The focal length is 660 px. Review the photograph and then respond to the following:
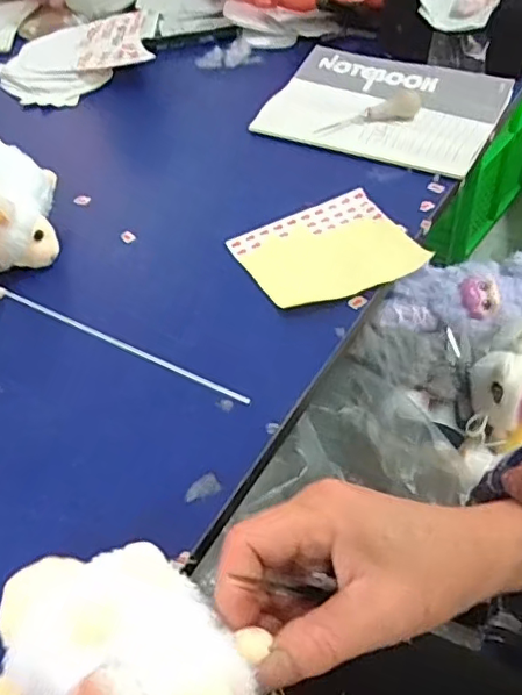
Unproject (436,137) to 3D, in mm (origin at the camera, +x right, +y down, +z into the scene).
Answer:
(149, -178, 563)

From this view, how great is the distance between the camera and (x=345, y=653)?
0.237 m

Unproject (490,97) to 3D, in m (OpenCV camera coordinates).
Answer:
(0.207, -0.226, 0.600)

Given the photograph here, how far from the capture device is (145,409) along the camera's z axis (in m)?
0.401

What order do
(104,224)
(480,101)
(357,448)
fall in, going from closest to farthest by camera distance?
(104,224), (480,101), (357,448)

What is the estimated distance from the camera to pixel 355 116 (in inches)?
23.45

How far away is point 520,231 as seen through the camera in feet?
4.159

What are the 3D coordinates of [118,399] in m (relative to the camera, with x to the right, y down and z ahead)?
(-0.089, 0.033, 0.409)

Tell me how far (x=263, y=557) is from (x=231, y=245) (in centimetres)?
29.0

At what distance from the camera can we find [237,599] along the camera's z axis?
0.803ft

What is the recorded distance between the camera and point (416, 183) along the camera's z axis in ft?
1.773

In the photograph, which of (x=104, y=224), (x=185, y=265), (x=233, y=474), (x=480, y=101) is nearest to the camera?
(x=233, y=474)

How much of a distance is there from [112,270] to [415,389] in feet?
1.301

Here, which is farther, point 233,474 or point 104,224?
point 104,224

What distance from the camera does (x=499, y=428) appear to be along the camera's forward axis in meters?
0.710

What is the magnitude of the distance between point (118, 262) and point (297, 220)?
0.139m

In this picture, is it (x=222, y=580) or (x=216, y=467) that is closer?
(x=222, y=580)

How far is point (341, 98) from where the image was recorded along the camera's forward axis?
62.3cm

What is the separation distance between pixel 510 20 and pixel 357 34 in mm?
165

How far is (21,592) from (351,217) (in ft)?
1.160

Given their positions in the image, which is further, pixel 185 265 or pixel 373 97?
pixel 373 97

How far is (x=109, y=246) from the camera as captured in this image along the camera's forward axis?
1.655 feet

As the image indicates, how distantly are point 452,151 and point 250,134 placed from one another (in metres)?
0.180
